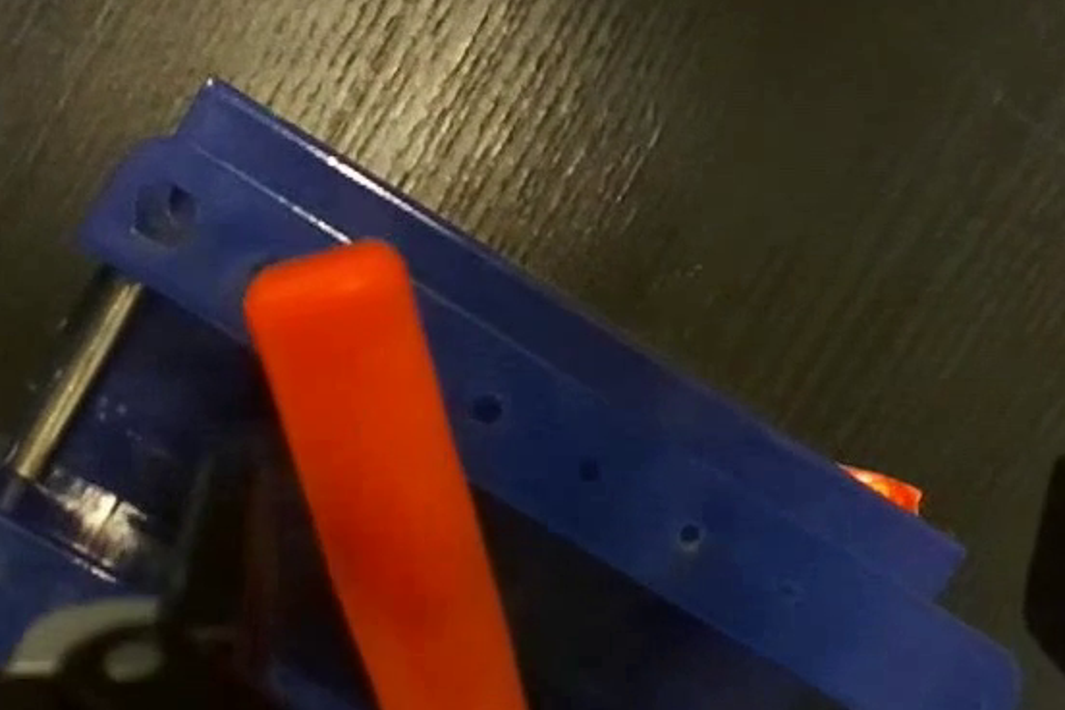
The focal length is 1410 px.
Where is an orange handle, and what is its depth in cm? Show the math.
Position in the image: (334, 323)
Edges: (328, 572), (478, 529)
Apparent span = √((478 − 328)² + (572 − 529)²) = 156 px
True span ≈ 1.8 cm
Depth = focal length × true span / apparent span = 1410 × 1.8 / 156 = 16.3 cm
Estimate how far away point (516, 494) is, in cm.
24.6
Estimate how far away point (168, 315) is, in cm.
25.8
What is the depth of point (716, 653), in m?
0.27
